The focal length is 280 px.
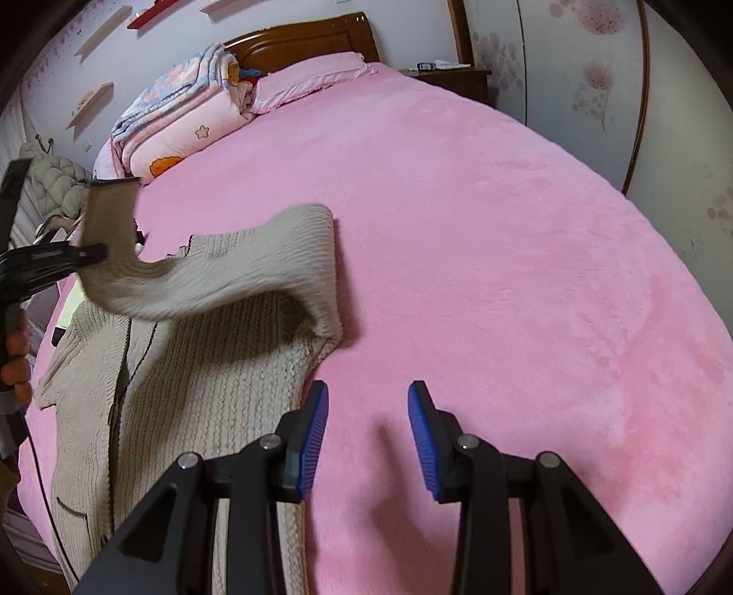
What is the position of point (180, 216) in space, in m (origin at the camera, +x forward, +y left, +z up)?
(0.493, 0.415, 0.220)

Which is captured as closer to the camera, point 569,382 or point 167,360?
point 569,382

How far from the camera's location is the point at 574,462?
0.377ft

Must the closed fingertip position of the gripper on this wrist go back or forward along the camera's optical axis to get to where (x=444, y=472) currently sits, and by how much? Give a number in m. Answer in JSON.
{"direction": "back", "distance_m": 0.061}

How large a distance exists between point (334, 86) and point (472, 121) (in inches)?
36.73

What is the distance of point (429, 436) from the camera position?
0.083 m

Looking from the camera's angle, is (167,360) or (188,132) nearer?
(167,360)

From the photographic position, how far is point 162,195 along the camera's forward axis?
68.1 cm

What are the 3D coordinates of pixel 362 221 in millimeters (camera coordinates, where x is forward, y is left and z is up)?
(295, 5, 103)

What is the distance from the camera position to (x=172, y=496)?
2.01 inches

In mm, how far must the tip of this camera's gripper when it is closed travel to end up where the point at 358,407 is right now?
52

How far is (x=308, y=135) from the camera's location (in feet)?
1.822

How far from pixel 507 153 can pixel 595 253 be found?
8.82 inches

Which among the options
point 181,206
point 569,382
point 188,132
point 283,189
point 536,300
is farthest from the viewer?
point 188,132

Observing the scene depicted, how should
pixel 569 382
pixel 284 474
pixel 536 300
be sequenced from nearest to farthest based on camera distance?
pixel 284 474 < pixel 569 382 < pixel 536 300

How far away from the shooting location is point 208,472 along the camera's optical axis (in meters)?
0.065

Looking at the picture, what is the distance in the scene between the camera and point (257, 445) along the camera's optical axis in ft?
0.244

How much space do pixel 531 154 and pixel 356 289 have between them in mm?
347

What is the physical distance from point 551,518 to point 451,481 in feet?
0.103

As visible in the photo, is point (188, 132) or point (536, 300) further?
point (188, 132)

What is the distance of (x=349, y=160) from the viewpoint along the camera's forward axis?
1.330 ft

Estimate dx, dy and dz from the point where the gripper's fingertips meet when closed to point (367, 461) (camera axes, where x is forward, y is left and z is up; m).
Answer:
(0.023, 0.001, -0.052)

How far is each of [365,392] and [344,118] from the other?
67.3cm

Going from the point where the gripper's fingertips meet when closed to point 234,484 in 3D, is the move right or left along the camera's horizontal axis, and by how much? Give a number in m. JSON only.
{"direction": "left", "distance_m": 0.036}

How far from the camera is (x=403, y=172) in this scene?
342 mm

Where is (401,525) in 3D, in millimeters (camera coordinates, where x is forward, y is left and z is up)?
(125, -20, -119)

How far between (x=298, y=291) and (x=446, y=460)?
13.5 centimetres
